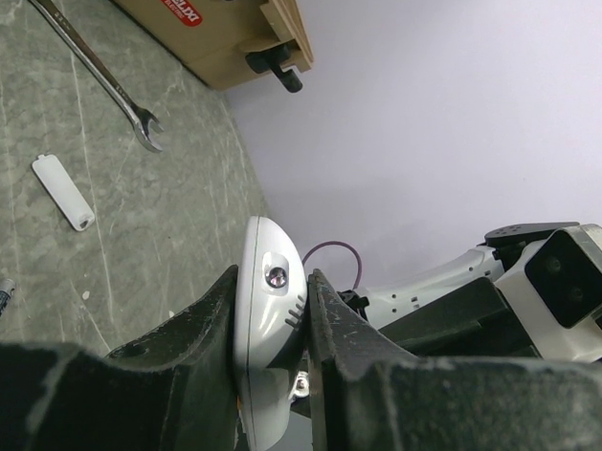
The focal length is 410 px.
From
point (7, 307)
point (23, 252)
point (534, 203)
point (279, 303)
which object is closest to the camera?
point (279, 303)

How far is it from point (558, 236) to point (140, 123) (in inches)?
15.75

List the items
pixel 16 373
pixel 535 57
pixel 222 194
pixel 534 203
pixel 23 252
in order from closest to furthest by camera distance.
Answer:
1. pixel 16 373
2. pixel 23 252
3. pixel 222 194
4. pixel 535 57
5. pixel 534 203

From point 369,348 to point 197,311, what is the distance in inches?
1.73

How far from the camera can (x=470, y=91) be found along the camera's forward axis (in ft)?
2.375

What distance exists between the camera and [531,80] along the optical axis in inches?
27.95

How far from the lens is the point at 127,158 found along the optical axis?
0.413 metres

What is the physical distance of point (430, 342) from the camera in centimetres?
21.1

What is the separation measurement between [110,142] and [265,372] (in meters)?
0.355

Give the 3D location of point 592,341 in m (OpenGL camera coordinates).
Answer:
(0.143, -0.057, -0.201)

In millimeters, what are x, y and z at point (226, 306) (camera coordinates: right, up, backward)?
(-19, -21, -106)

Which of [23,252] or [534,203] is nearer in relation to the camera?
[23,252]

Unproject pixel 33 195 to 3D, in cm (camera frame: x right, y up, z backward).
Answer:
(-19.1, 2.2, -29.1)

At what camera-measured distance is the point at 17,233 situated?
0.881ft

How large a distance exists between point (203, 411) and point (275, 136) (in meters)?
0.749

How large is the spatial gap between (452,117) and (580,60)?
22.3 cm

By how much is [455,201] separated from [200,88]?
492mm

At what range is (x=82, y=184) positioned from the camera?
13.41 inches

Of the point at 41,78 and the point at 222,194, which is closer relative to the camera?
the point at 41,78

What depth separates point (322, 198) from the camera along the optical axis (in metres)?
0.807

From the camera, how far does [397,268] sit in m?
0.814

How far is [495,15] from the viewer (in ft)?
2.273

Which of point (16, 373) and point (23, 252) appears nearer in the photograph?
point (16, 373)
